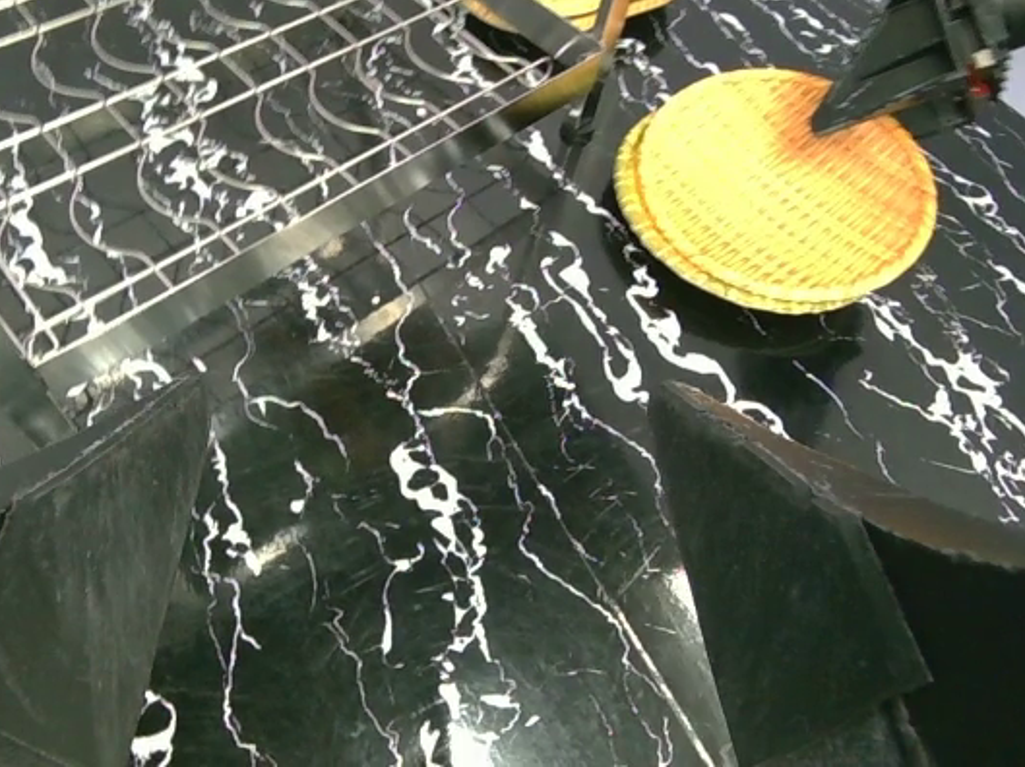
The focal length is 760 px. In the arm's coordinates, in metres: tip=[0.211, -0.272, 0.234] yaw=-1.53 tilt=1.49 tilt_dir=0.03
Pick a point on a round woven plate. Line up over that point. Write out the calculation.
Round woven plate: at (781, 219)
Where the gripper would land: (379, 649)
Error right in the image ≈ 0.244 m
Error up in the image ≈ 0.258 m
Image right, in the arm's axes = (cos(yaw), sin(yaw)) = (cos(-1.53), sin(-1.53)) = (0.041, -0.999)
Image up, in the arm's axes = (-sin(yaw), cos(yaw)) = (0.999, 0.041)
Move = error right · image right + error up · image up = 0.244 · (0.041, -0.999) + 0.258 · (0.999, 0.041) = (0.268, -0.233) m
Goal = tip + move = (0.211, -0.272) + (0.268, -0.233) = (0.479, -0.505) m
Distance to move = √(0.268² + (-0.233)²) = 0.355 m
Lined up to begin with (within 0.02 m)? 0.355 ≥ 0.02, so no
